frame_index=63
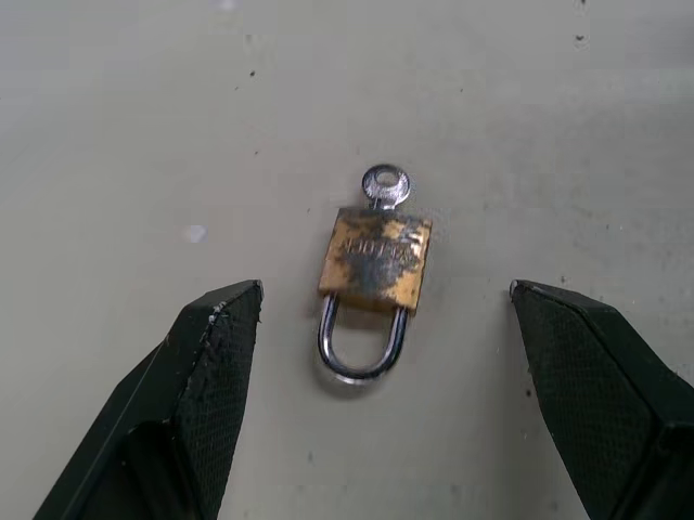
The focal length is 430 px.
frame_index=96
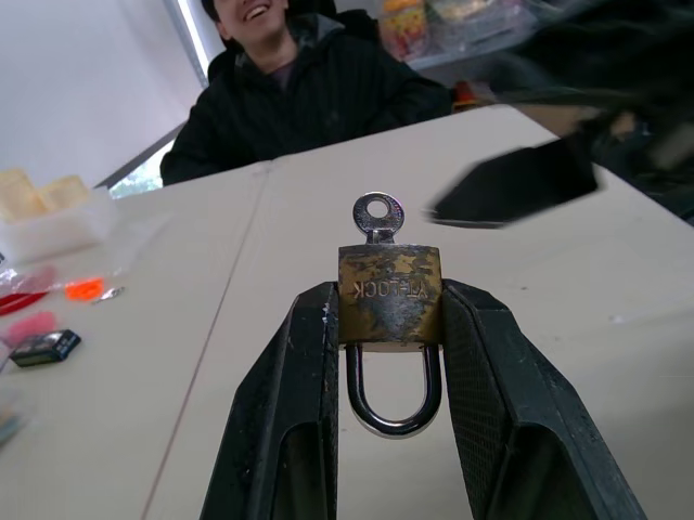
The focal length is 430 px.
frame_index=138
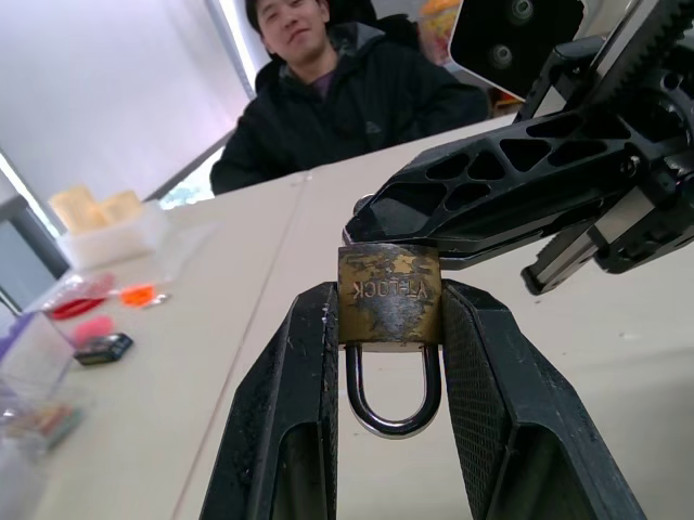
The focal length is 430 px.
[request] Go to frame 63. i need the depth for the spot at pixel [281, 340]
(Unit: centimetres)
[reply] 10.3 cm
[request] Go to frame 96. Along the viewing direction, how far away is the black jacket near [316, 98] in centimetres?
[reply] 86.6 cm
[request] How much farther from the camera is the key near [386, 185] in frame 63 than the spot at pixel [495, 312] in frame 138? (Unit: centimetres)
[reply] 3.8 cm
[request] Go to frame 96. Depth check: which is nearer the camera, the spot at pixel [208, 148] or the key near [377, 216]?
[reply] the key near [377, 216]
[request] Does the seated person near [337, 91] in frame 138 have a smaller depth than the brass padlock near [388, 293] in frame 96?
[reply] nope
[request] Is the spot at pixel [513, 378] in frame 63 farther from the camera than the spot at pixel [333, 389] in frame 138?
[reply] yep
